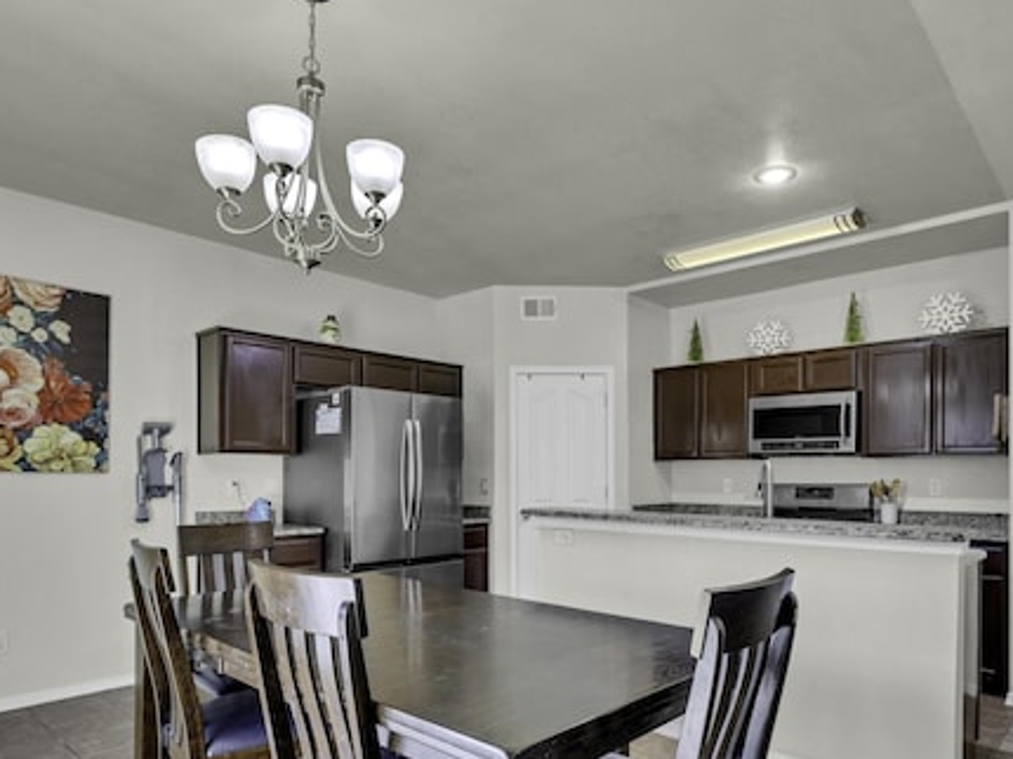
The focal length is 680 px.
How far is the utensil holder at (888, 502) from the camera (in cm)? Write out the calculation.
Endpoints: (886, 479), (886, 525)
True span ≈ 32.4 cm
Span in the image = 525 − 479 = 46 px
Distance = focal length × true span / span in the image = 680 × 32.4 / 46 = 479.0 cm
